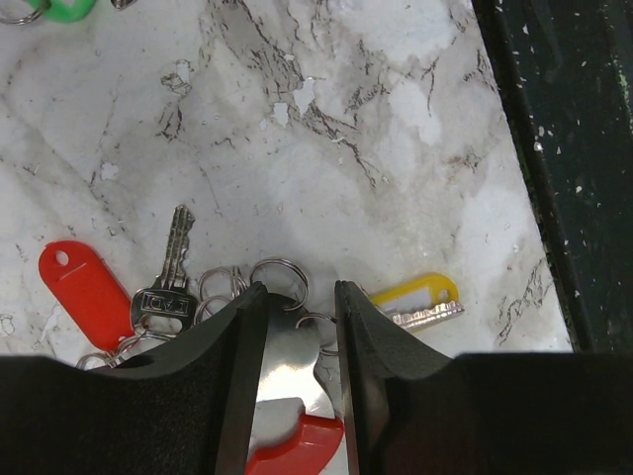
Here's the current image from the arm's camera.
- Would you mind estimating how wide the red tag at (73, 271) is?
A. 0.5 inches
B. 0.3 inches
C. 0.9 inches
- C.
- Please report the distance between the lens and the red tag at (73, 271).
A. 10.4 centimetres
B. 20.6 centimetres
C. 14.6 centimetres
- C.
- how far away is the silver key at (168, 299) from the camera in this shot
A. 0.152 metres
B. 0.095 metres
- A.
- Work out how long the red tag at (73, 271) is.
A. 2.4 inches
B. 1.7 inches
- B.
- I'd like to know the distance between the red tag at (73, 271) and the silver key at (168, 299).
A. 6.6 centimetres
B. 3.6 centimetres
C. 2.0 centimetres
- B.
